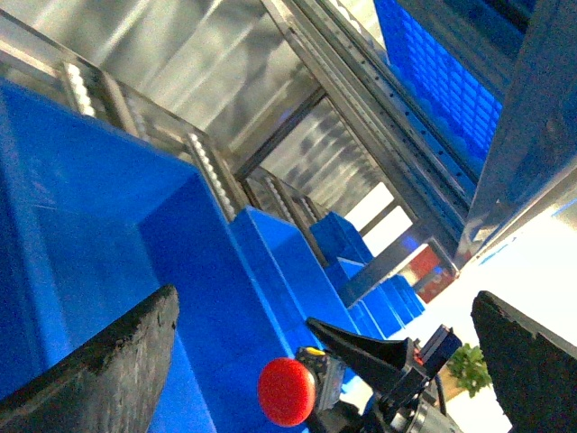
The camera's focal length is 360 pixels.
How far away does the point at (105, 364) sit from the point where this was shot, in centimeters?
6.9
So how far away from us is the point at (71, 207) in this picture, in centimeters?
58.5
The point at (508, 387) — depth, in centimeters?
8.6
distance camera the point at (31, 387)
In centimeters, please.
6.3
